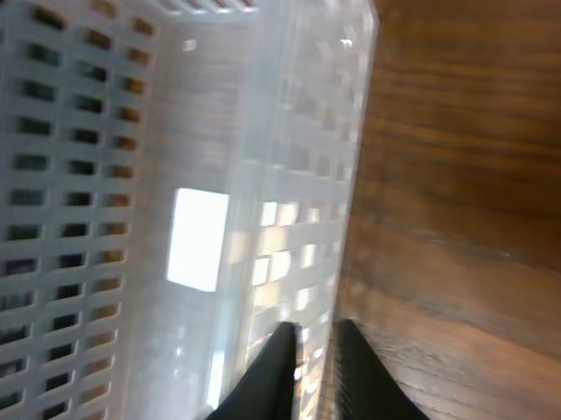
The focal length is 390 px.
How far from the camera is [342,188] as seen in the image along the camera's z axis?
0.156 m

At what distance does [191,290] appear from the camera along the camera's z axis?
7.68 inches

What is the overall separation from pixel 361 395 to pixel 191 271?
0.146m

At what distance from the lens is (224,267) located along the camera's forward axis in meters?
0.185

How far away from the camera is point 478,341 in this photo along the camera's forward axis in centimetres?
13.5

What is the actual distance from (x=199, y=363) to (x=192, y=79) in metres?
0.139

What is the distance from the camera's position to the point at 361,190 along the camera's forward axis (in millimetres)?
156

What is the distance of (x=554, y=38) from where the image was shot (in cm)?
12.5

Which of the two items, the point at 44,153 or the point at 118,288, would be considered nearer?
the point at 44,153

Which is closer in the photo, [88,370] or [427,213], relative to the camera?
[427,213]

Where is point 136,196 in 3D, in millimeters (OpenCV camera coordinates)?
(-72, -7, 202)

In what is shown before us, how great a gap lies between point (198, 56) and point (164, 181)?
0.206 feet

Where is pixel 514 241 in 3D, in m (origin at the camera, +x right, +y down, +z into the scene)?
(0.083, 0.011, 0.130)

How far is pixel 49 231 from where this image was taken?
173 mm

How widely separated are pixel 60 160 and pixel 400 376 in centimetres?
16.5

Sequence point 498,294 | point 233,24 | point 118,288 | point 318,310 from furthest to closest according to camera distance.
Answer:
point 118,288 → point 233,24 → point 318,310 → point 498,294

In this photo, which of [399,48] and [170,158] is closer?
[399,48]

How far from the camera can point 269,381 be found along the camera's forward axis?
65 millimetres

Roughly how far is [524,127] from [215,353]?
0.164 m

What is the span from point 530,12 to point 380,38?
5.3 cm

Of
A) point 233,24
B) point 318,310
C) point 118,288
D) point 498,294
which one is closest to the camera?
point 498,294

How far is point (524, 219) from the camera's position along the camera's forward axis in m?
0.129

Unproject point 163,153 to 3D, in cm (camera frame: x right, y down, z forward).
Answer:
(-5.8, -2.8, 19.9)
